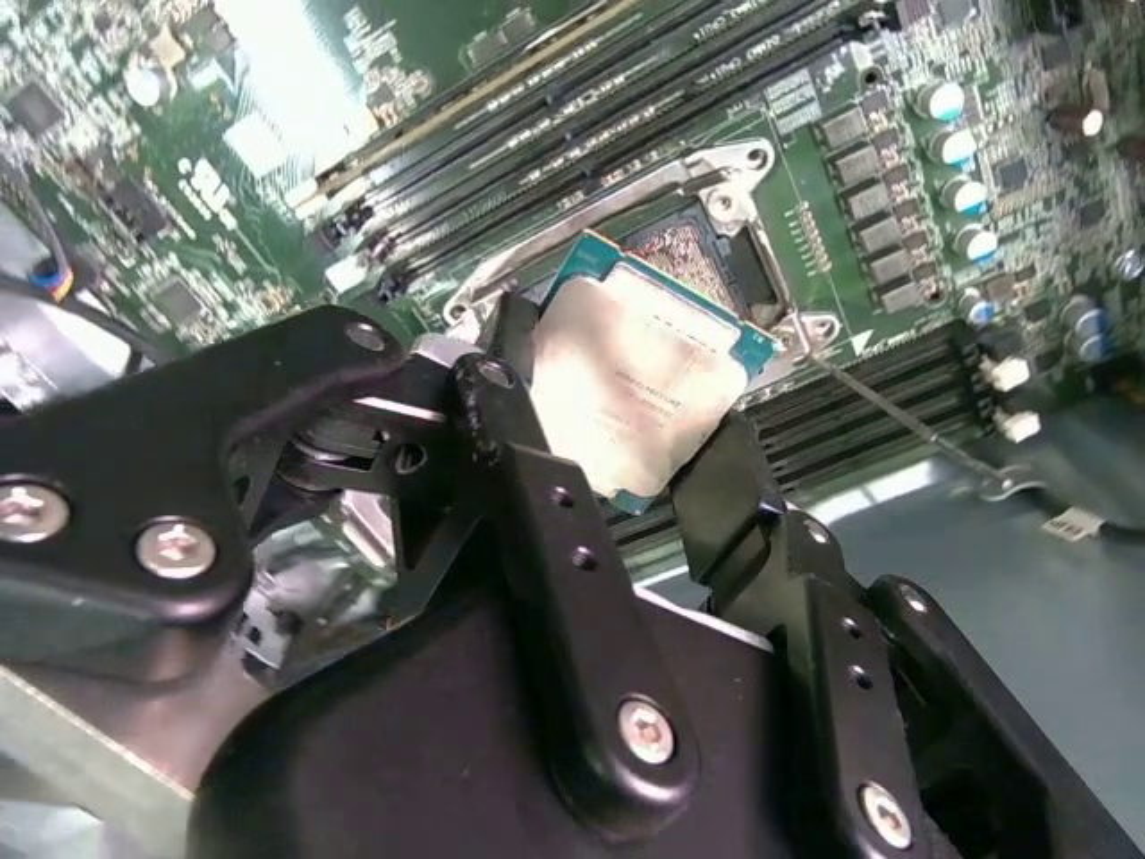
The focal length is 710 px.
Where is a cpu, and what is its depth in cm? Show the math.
Pixel: (643, 367)
Opposite edges: (535, 327), (712, 432)
Size in pixels = sqrt((712 - 535)^2 + (432 - 327)^2) = 206 px
True size: about 4.3 cm
Distance = focal length * true size / size in pixels = 710 * 4.3 / 206 = 14.8 cm
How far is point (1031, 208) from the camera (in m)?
0.19
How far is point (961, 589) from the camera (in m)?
0.20
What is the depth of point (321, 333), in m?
0.10
